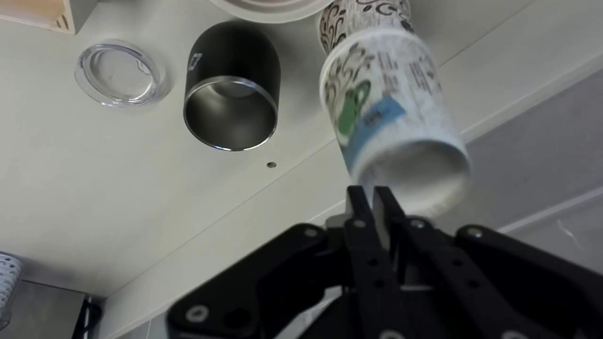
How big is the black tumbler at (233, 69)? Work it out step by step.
Real span ≈ 12.4 cm
Edge pixels: (227, 150), (238, 22)
Apparent span = √((238 − 227)² + (150 − 22)²) = 128 px
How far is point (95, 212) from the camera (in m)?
0.570
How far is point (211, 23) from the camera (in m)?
0.347
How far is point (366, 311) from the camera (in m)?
0.076
